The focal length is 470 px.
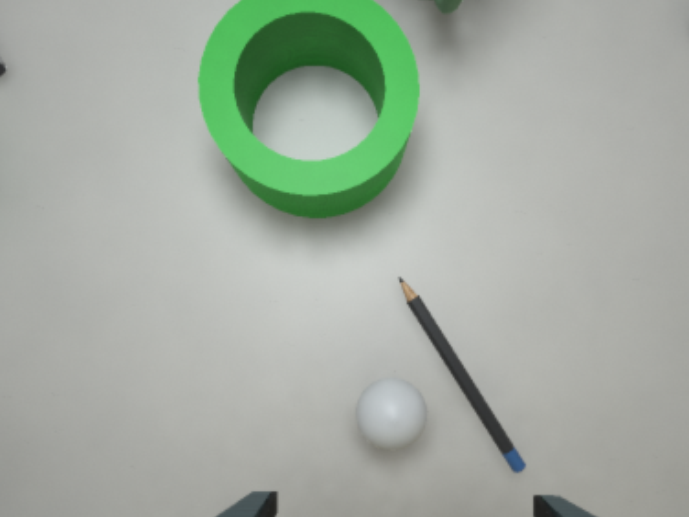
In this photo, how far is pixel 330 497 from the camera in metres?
0.262

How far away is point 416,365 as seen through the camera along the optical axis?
0.274 meters

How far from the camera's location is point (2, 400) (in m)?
0.273

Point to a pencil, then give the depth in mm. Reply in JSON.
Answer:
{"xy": [462, 378], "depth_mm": 265}

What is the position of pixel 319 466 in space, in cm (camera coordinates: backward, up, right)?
(-26.5, -12.4, -1.4)

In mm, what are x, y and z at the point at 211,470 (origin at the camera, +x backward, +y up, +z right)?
(-265, -125, -77)

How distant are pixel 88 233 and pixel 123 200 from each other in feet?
0.091

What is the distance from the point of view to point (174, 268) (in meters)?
0.284

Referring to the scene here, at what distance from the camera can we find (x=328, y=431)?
0.880 feet

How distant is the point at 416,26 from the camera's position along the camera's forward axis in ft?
1.008

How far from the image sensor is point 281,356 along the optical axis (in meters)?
0.276

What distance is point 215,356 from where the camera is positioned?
10.86 inches
